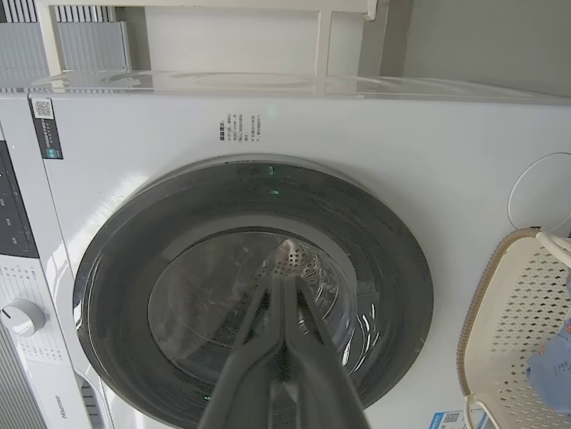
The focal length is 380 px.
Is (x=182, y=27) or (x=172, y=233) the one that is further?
(x=182, y=27)

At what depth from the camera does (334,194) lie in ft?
1.340

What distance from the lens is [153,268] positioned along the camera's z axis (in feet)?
1.480

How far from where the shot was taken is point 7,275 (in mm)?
487

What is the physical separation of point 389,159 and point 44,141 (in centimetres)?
38.4

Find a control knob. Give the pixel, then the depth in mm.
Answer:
(24, 318), 498 mm

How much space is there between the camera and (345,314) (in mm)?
544

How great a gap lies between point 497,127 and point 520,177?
7.5 cm

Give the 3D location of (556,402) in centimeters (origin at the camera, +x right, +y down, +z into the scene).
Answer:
(31.2, 21.7, 43.7)

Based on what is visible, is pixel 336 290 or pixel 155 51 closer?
pixel 336 290

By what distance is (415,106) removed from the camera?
1.355 feet

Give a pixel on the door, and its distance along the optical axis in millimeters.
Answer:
[396,279], 462 millimeters

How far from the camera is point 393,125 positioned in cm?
41.9

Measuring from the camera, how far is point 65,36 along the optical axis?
1042mm

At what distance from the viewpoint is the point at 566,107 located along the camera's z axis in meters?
0.433

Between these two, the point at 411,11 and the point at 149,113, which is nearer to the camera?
the point at 149,113

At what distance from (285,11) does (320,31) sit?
0.134 metres

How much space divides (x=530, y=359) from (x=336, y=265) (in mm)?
299

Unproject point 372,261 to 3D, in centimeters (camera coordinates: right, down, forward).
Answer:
(10.2, 5.6, 45.4)
